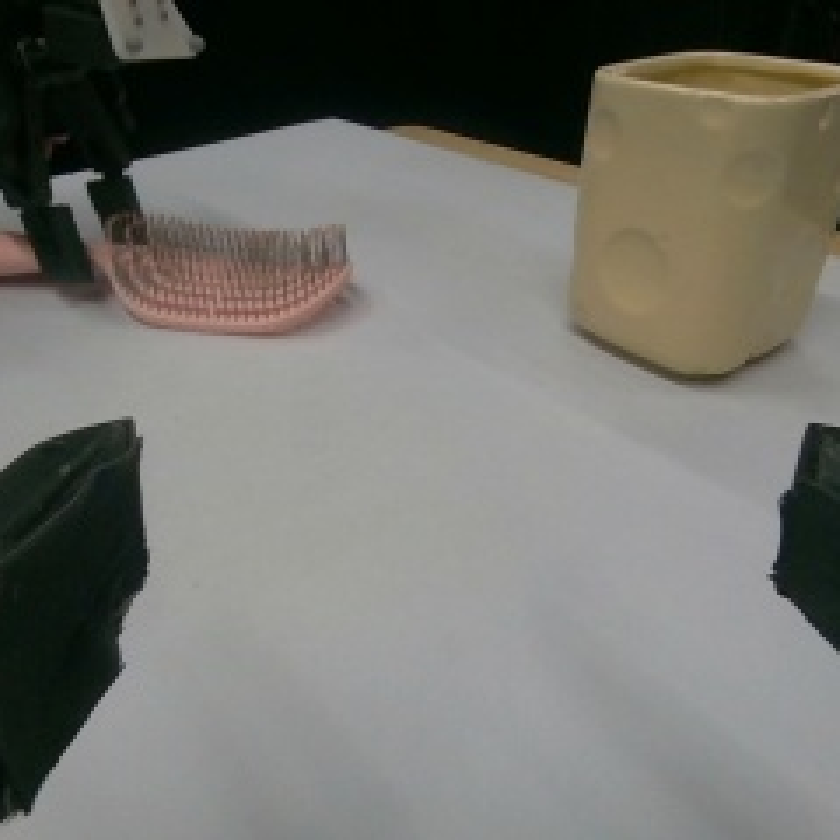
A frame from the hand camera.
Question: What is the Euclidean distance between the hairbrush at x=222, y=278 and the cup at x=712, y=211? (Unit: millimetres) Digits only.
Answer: 218

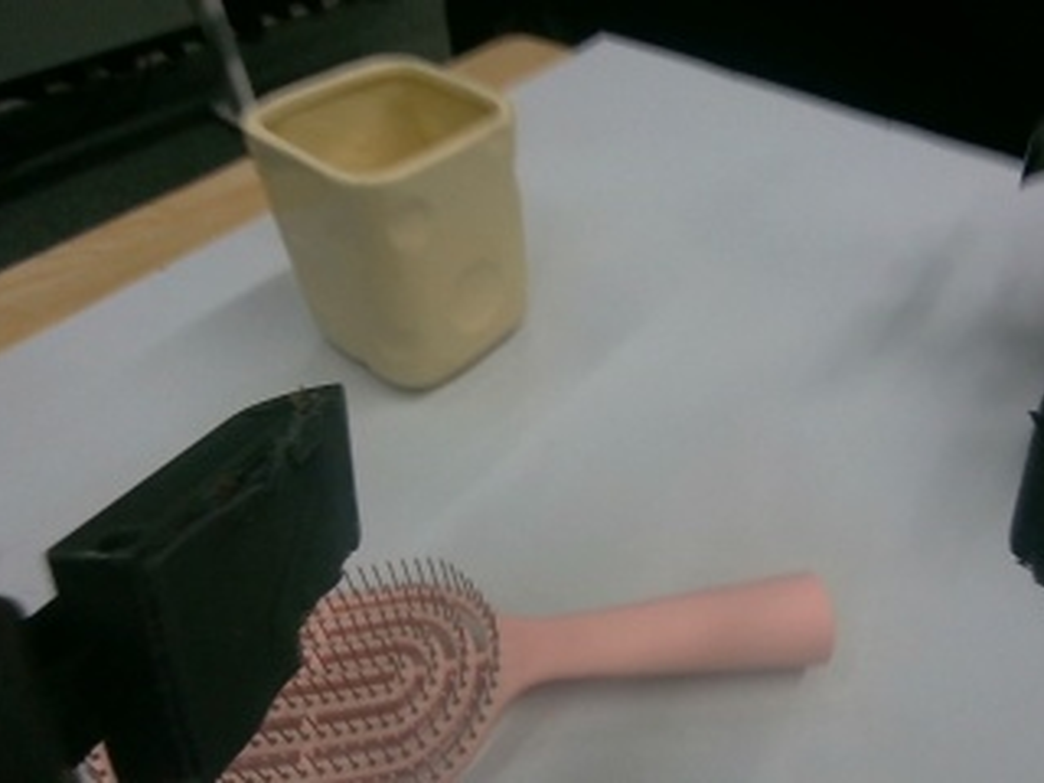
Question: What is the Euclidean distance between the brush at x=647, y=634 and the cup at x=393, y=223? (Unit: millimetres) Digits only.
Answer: 165

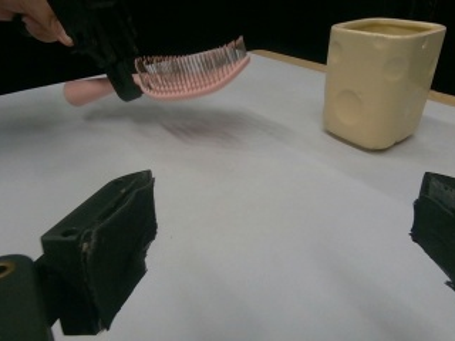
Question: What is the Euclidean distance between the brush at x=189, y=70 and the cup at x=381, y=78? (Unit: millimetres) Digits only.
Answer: 182

